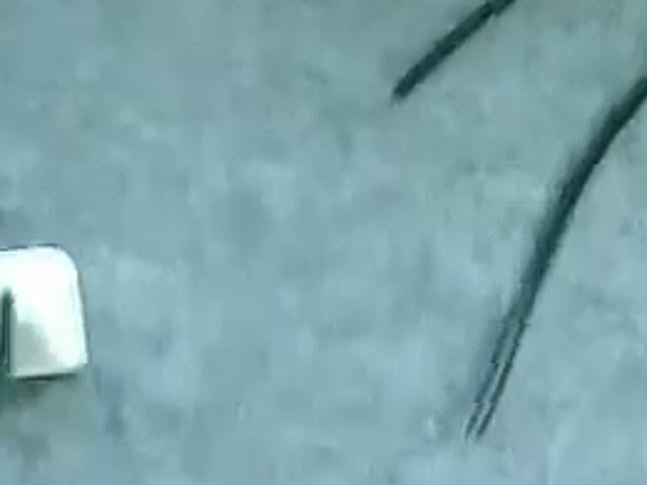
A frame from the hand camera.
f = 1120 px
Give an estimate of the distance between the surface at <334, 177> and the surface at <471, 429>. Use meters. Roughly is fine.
0.07 metres
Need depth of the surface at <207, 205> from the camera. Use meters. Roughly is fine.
0.29 metres
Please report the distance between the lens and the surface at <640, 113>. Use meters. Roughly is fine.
0.30 metres
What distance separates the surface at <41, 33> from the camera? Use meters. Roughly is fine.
0.29 metres
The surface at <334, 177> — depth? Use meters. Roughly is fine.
0.29 metres
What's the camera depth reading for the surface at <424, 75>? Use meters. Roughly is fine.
0.30 metres
